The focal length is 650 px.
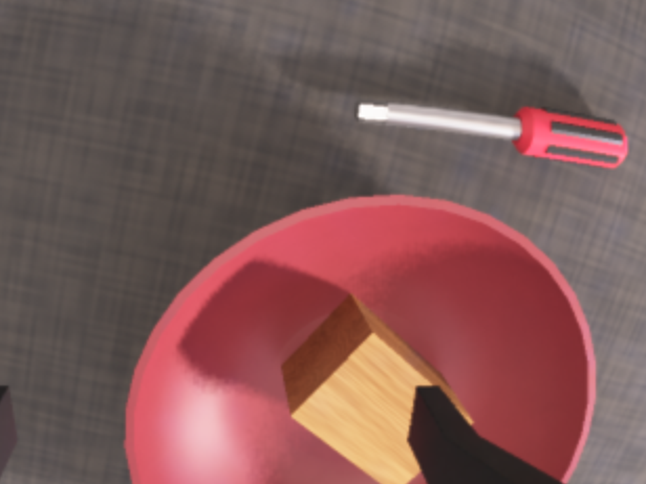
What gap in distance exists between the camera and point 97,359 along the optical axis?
24.1 cm

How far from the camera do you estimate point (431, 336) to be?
255 mm

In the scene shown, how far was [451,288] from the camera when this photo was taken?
0.244 metres

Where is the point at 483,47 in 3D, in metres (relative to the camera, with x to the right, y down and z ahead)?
(0.061, -0.073, 0.232)

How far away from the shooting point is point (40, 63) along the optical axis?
20.9 centimetres

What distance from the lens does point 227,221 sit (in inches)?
9.24

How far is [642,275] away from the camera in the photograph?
0.879 feet

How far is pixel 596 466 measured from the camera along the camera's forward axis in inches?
11.54

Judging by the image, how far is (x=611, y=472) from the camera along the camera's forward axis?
0.296 metres

